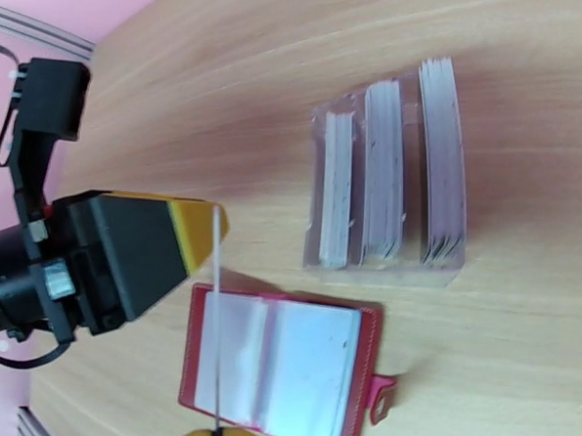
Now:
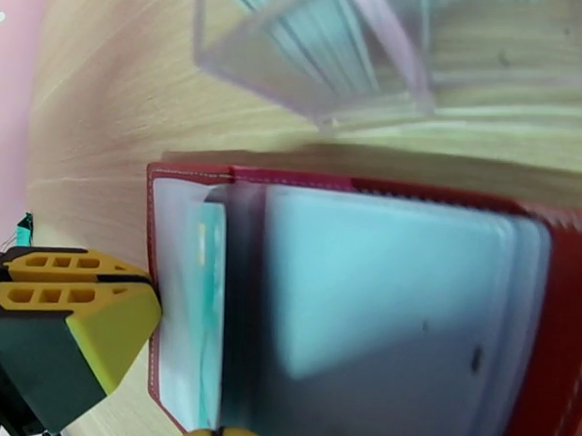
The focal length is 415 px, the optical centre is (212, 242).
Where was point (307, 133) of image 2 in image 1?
[314, 280]
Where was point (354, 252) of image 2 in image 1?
[332, 321]
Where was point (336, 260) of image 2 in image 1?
[325, 323]
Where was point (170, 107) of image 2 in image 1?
[239, 253]
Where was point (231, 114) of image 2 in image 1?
[278, 266]
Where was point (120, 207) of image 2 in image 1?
[190, 300]
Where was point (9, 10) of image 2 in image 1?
hidden
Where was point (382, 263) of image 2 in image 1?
[341, 323]
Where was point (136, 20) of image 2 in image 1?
[211, 191]
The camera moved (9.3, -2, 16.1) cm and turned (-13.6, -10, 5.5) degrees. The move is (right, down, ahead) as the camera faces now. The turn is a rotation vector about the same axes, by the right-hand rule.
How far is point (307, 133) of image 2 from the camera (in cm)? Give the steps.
Match in image 1: (314, 280)
Lens distortion: small
Corrected for the turn = (314, 280) rotated by (13.6, 10, -5.5) degrees = (395, 166)
Disparity in x = 395 - 307 = 88 px
Pixels from centre = 395 - 212 = 183 px
Depth = (focal length × move right - pixels from centre × move ahead) / disparity = (415 × 9.3 - 183 × 16.1) / 88 = (3859.5 - 2946.3) / 88 = 913.2 / 88 = 10.4 cm
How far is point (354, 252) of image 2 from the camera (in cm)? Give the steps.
Match in image 1: (332, 321)
Lens distortion: too large to triangulate
Depth ≈ 7.7 cm
